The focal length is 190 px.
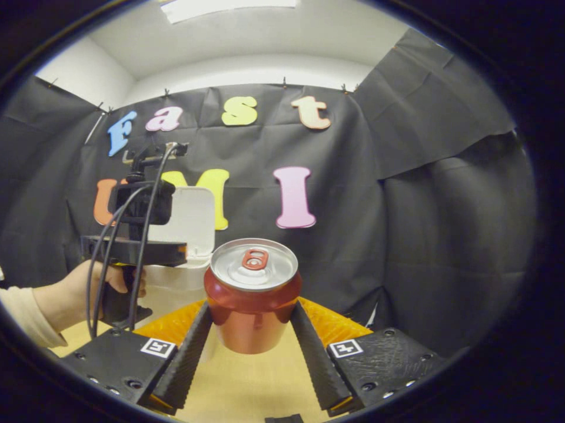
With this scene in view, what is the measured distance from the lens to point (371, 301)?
733 millimetres

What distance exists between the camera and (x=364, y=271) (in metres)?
0.762

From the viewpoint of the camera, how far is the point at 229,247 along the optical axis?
12.1cm

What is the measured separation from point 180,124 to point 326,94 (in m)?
0.880

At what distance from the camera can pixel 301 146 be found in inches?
33.70

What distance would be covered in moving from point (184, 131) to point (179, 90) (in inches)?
19.83

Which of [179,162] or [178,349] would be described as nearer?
[178,349]

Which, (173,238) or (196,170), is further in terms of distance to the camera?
(196,170)

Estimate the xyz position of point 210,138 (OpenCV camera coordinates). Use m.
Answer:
(-0.353, -0.432, 0.849)

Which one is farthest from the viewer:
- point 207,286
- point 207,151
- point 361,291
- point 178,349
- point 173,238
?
point 207,151

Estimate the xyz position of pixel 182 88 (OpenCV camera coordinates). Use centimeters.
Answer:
(-65.2, -101.0, 91.4)

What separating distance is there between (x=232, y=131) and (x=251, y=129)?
0.098 m

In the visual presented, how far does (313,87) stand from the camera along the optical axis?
92.7cm

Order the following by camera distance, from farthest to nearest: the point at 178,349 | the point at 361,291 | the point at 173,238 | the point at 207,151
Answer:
1. the point at 207,151
2. the point at 361,291
3. the point at 173,238
4. the point at 178,349

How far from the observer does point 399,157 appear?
26.42 inches

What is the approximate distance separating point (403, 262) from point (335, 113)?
896mm

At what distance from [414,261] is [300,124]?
0.879 metres

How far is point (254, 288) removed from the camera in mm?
92

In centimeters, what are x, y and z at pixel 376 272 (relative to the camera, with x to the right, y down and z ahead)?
(44.9, 31.2, 75.4)

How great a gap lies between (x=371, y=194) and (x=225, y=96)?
102.3 cm

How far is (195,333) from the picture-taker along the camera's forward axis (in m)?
0.075

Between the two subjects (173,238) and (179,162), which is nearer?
(173,238)

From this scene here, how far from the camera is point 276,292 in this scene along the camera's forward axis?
0.098 metres
